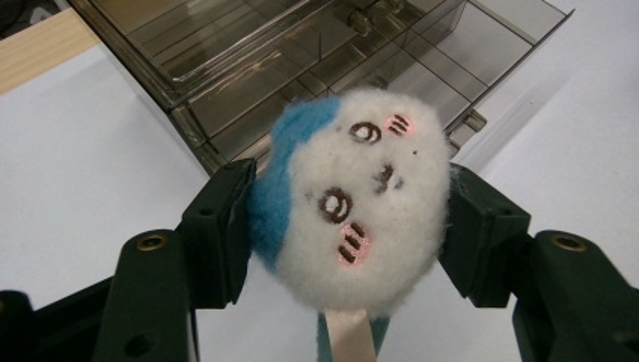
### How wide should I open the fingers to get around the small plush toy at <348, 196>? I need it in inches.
It measures about 1.8 in.

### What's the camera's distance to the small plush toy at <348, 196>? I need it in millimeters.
About 69 mm from the camera.

